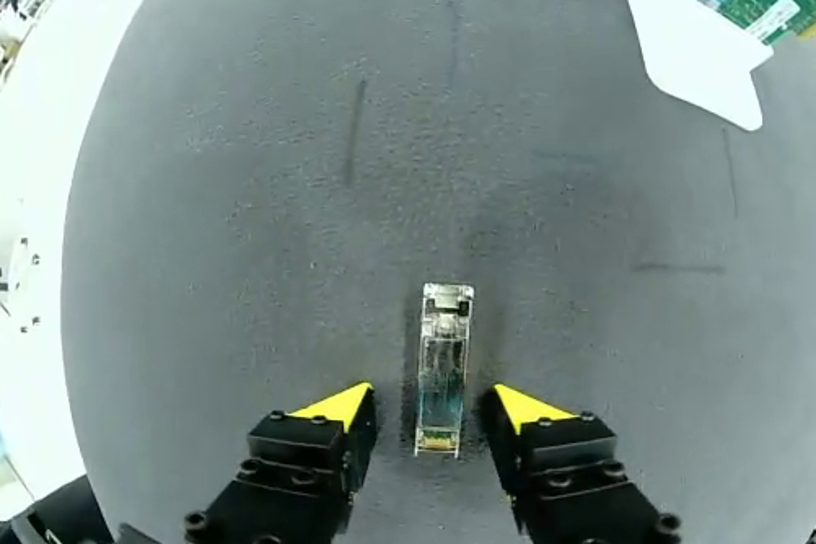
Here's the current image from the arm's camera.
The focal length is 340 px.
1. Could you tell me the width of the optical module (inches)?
approx. 0.6 inches
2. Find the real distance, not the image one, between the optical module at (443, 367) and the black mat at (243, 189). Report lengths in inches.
approx. 3.7 inches
